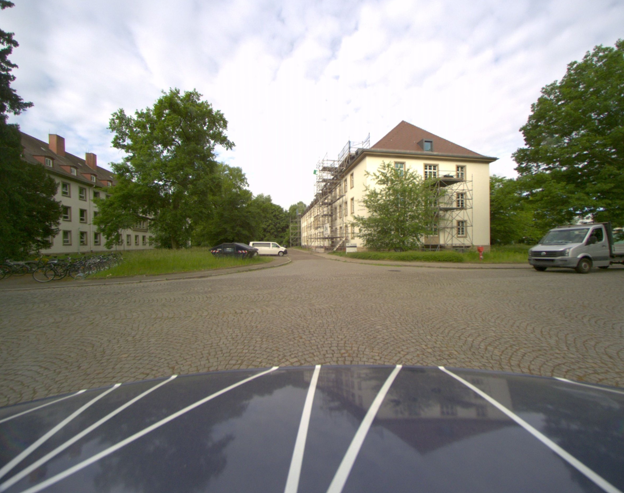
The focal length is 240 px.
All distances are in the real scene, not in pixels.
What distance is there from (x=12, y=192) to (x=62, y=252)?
23367 mm

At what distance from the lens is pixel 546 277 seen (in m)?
10.9

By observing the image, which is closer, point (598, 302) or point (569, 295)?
point (598, 302)

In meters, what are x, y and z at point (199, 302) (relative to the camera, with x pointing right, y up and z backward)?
(-3.23, -1.61, -7.02)

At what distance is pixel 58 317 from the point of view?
5.97 m

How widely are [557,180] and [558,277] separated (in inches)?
651

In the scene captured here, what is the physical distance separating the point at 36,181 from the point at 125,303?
22.7 m

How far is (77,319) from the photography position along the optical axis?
19.1 ft

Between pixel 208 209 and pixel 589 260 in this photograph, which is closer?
pixel 589 260

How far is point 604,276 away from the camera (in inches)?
426

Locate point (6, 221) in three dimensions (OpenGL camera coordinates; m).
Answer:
(-20.44, 1.66, -16.67)

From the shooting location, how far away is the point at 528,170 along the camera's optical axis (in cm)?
2542

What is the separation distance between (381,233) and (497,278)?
560 inches

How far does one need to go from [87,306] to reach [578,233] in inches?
789

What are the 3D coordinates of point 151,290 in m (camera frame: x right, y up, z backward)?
(-5.95, -1.65, -9.09)

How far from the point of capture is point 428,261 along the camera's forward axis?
57.7 ft

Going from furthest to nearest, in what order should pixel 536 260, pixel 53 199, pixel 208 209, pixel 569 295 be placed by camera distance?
pixel 208 209 > pixel 53 199 > pixel 536 260 > pixel 569 295

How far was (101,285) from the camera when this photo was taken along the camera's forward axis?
11.0m

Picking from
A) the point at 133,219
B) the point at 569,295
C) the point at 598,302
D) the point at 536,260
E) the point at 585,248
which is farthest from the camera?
the point at 133,219

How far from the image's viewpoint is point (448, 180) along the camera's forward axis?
83.8 feet

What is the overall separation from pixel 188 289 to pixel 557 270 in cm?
1660

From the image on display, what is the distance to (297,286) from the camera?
917 centimetres

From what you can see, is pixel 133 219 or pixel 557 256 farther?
pixel 133 219
